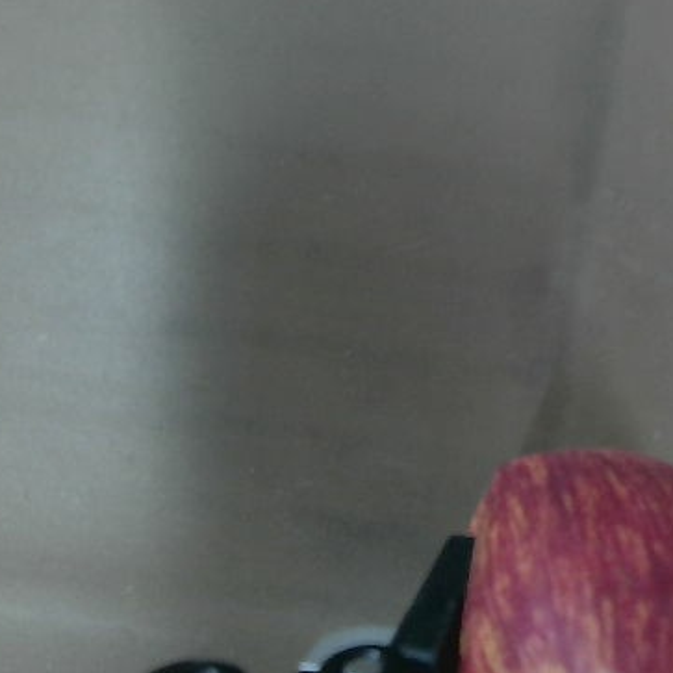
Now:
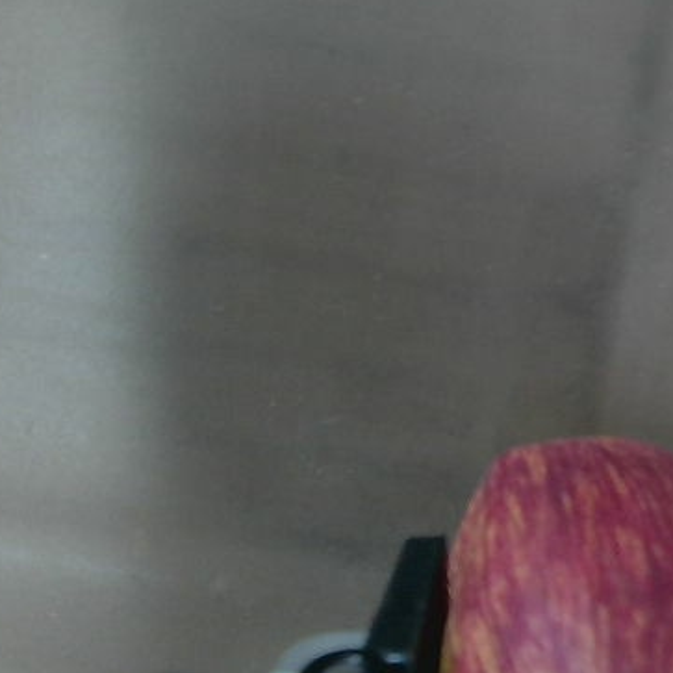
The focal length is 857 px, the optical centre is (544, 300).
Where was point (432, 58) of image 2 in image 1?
[393, 160]
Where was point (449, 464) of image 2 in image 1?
[414, 523]
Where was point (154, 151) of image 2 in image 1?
[143, 243]
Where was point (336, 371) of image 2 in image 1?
[309, 439]
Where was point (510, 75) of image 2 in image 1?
[463, 174]
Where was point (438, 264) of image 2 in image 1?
[401, 342]
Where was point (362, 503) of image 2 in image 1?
[335, 559]
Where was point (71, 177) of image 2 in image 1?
[68, 266]
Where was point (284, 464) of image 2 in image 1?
[262, 524]
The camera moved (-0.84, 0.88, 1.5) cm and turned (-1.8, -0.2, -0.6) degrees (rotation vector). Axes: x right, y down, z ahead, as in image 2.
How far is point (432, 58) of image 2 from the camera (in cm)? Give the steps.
Same point in image 1: (393, 160)
Lens distortion: small
With the camera's turn undone = (393, 160) rotated by (1.8, 0.2, 0.6) degrees = (397, 131)
Shift in y = 131 - 58 = 73 px
Pixels from centre = 131 - 300 = -169 px
Depth = (focal length · move down - pixels from centre · move ahead) / shift = (857 · 0.88 - (-169) · 1.5) / 73 = (754.16 - (-253.5)) / 73 = 1007.66 / 73 = 13.8 cm
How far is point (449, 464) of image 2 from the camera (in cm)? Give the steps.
Same point in image 1: (414, 523)
Lens distortion: small
With the camera's turn undone = (414, 523) rotated by (1.8, 0.2, 0.6) degrees = (416, 493)
Shift in x = 416 - 449 = -33 px
Pixels from centre = 416 - 544 = -128 px
Depth = (focal length · move right - pixels from centre · move ahead) / shift = (857 · (-0.84) - (-128) · 1.5) / (-33) = (-719.88 - (-192)) / (-33) = -527.88 / (-33) = 16.0 cm
